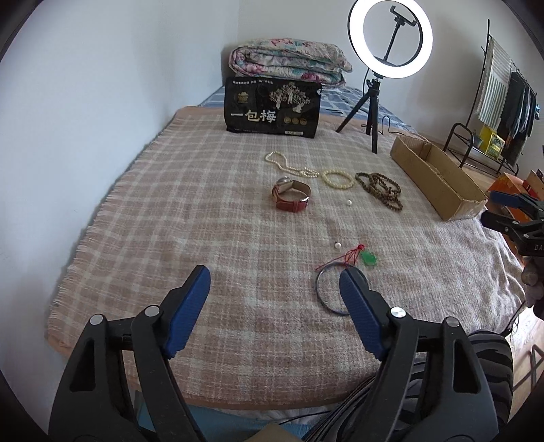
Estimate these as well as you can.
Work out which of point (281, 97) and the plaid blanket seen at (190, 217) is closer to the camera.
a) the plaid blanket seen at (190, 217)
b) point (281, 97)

a) the plaid blanket seen at (190, 217)

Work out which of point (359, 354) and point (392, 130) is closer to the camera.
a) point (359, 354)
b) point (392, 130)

a) point (359, 354)

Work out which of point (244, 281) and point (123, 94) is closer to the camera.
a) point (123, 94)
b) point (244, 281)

b) point (244, 281)

